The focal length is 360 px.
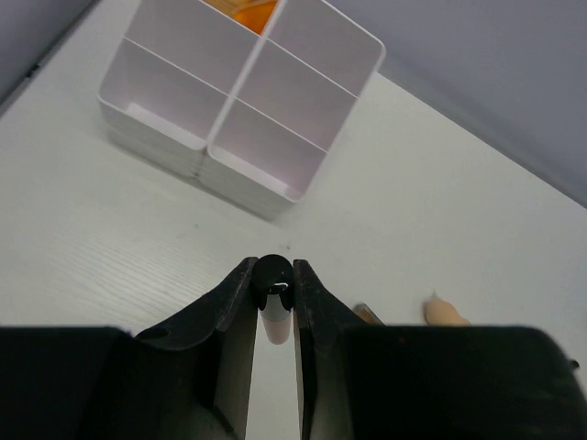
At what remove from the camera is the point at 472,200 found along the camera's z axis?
48.8 cm

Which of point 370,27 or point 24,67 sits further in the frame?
point 370,27

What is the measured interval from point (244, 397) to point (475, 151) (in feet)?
1.72

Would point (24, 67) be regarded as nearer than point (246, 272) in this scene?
No

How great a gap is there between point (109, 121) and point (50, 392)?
1.060ft

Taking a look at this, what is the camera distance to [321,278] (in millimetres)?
380

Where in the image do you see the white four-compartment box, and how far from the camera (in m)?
(249,181), 0.309 m

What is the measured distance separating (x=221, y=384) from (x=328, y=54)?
310mm

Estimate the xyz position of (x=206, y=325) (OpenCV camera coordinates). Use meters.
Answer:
(-0.018, 0.022, 0.079)

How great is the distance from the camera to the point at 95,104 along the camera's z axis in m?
0.34

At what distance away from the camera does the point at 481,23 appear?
413mm

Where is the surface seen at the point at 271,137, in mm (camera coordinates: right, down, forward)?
(-17, -79, 321)

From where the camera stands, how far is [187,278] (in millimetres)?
333

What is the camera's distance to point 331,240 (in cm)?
39.6

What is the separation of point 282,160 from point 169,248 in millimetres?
136

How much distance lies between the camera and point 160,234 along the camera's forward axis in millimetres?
335

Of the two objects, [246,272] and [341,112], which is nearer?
[246,272]

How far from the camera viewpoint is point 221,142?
35.3 cm

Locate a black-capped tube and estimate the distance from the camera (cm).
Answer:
[273, 295], 11.6 cm
